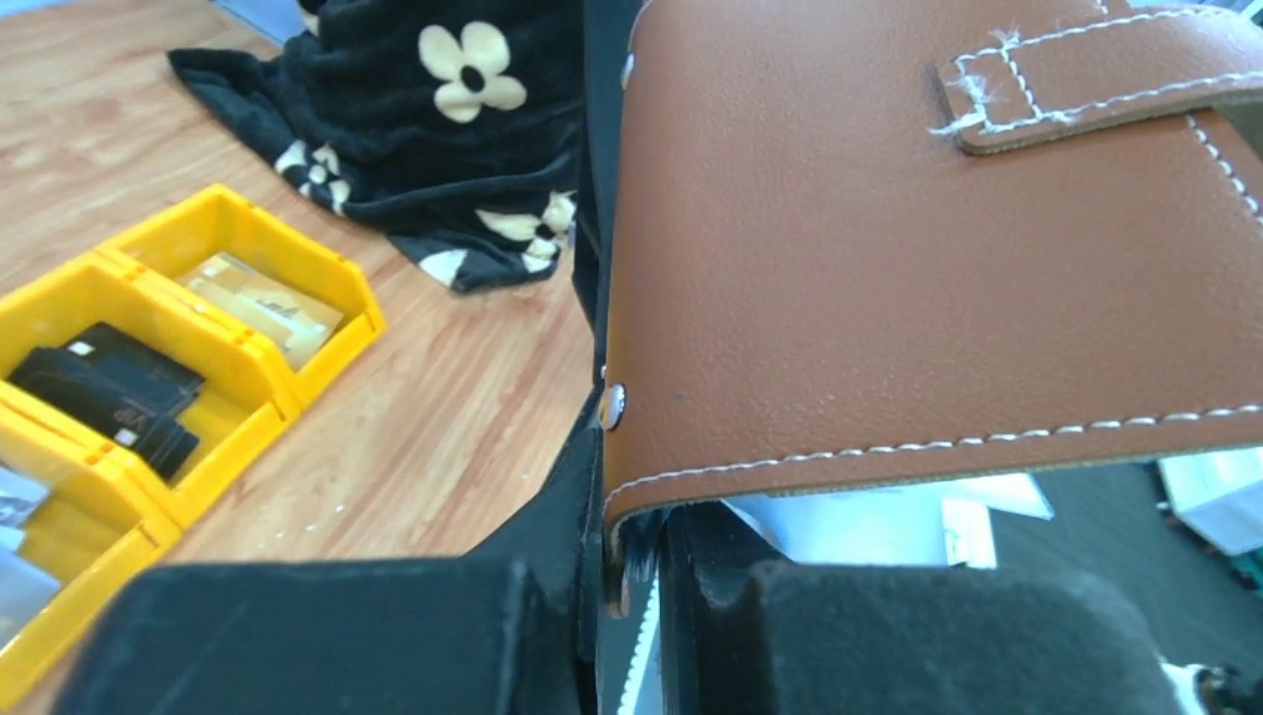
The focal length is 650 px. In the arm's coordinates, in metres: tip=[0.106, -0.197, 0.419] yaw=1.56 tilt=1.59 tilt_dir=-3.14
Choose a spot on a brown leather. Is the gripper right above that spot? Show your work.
Brown leather: at (909, 312)
Spot straight below the gripper: (639, 444)
Error right in the picture ≈ 0.008 m
Error up in the picture ≈ -0.019 m (as if seen from straight overhead; perspective puts the point's pixel above the landing spot)
Picture right, in the arm's axes = (cos(yaw), sin(yaw)) = (cos(1.56), sin(1.56)) = (0.011, 1.000)
Picture up, in the arm's axes = (-sin(yaw), cos(yaw)) = (-1.000, 0.011)
Move = error right · picture right + error up · picture up = 0.008 · (0.011, 1.000) + (-0.019) · (-1.000, 0.011) = (0.019, 0.008) m
Goal = tip + move = (0.106, -0.197) + (0.019, 0.008) = (0.125, -0.189) m
Length of the move = √(0.019² + 0.008²) = 0.021 m
Lined up (within 0.02 m)? 0.021 ≥ 0.02, so no
